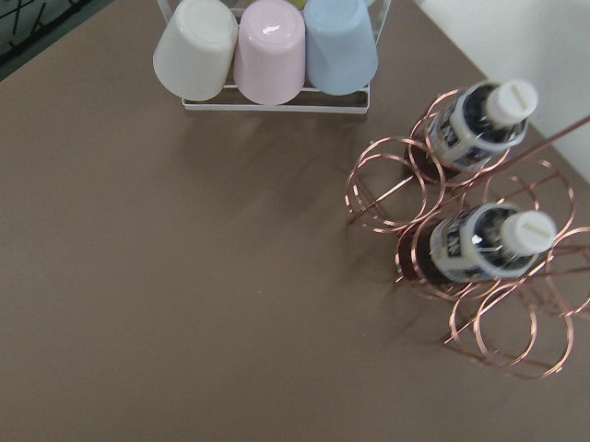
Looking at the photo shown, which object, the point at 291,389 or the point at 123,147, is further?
the point at 123,147

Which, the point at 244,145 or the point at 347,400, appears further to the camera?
the point at 244,145

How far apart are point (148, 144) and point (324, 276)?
0.907ft

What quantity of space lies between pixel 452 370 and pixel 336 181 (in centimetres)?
26.8

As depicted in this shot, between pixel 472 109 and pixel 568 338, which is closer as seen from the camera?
pixel 472 109

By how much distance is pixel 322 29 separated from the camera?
0.401 meters

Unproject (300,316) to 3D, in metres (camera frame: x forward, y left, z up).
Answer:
(0.516, -0.006, -0.112)

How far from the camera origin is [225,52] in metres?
0.408

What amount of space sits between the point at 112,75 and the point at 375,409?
53.0cm

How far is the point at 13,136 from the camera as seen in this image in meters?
0.536

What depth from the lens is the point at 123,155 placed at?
53.9cm

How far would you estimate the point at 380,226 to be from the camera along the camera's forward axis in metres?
0.539

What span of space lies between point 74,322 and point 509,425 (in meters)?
0.527

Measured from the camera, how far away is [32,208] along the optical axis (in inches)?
20.57

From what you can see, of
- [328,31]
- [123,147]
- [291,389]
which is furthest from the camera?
[123,147]

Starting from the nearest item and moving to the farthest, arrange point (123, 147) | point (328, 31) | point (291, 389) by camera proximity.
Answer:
point (328, 31)
point (291, 389)
point (123, 147)

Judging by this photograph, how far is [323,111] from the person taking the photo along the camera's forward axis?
0.556m

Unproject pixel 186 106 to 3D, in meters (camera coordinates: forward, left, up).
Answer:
(0.548, 0.139, 0.150)

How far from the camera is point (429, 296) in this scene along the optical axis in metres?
0.526

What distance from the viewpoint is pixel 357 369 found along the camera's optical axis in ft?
1.668

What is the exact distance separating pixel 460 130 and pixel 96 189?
1.400ft

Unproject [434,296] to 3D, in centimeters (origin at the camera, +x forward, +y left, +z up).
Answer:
(52.5, -17.0, -8.9)

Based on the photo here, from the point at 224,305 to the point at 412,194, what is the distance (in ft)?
0.893
